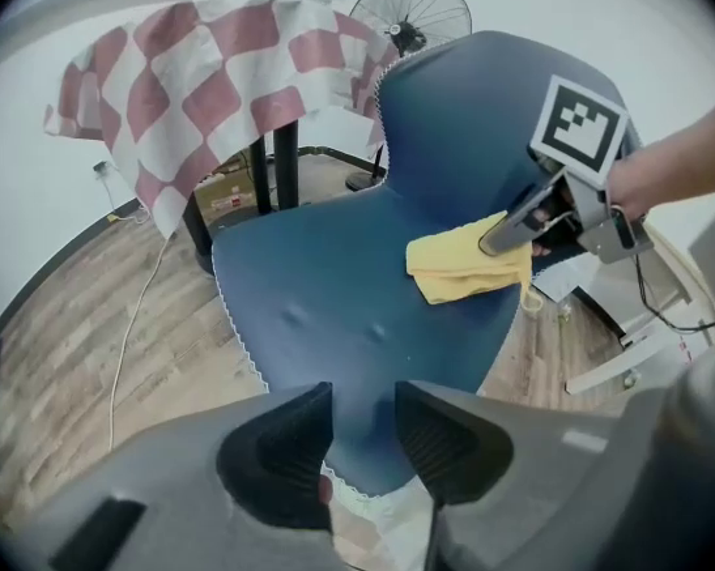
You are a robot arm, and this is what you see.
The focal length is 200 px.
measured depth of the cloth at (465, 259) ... 22.4 cm
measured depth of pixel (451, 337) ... 21.8 cm
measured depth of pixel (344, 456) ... 13.3 cm
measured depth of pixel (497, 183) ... 26.1 cm
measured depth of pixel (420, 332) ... 21.6 cm
